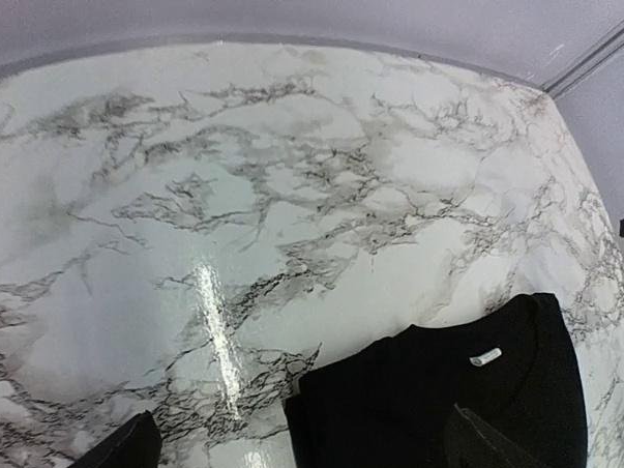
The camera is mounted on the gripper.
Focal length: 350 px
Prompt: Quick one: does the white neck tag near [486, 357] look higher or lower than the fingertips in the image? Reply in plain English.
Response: In the image, the white neck tag near [486, 357] appears higher than the fingertips.

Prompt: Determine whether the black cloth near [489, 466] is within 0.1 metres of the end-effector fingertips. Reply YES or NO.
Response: YES

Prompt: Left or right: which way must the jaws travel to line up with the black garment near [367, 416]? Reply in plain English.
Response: Relative to my fingers, the black garment near [367, 416] is on my right.

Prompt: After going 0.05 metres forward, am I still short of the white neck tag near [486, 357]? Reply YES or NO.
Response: YES

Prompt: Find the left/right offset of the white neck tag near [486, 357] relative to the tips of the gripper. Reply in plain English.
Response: Taken left-right from the claw, the white neck tag near [486, 357] is located 0.145 metres right.

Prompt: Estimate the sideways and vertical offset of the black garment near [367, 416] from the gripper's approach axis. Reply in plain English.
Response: The in-plane displacement from the gripper axis to the black garment near [367, 416] amounts to 0.042 metres right and 0.090 metres down.

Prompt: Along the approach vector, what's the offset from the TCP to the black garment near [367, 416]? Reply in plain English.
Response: The fingertips would draw even with the black garment near [367, 416] after a forward move of 0.079 metres.

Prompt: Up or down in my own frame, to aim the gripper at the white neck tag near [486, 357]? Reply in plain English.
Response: To aim directly at the white neck tag near [486, 357], the end effector must shift, in its own frame, down.

